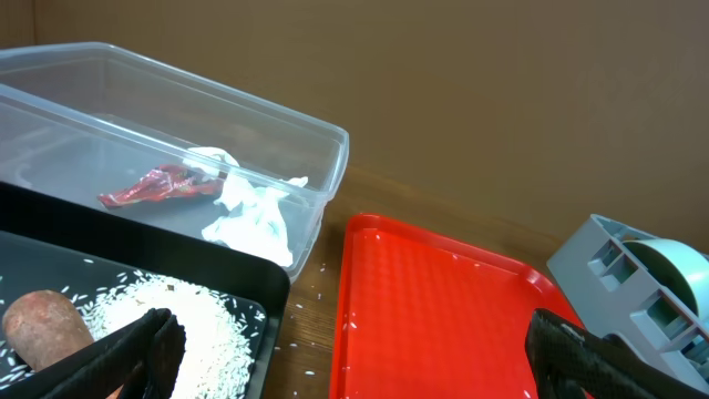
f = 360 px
camera range to the surface at x=100, y=231 = 11.1 in
which nearer the surface at x=584, y=31 vs the surface at x=418, y=280 = The surface at x=418, y=280
camera range to the surface at x=669, y=29 = 19.7 in
depth to the surface at x=643, y=37 = 20.0 in
d(the surface at x=443, y=60, the surface at x=418, y=280) = 13.1 in
